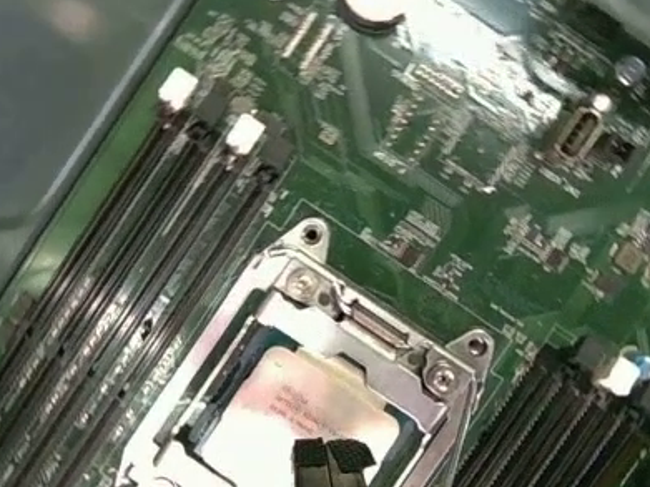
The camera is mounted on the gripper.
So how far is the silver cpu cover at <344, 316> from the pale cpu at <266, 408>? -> 3.2cm.
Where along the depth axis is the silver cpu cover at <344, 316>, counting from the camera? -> 18.1cm.
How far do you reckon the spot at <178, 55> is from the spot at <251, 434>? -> 10.6cm.
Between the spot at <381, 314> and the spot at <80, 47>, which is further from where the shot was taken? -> The spot at <381, 314>.
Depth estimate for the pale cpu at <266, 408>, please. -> 17.9cm.
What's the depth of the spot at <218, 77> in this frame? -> 18.0cm.
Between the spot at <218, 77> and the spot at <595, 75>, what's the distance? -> 10.5cm.
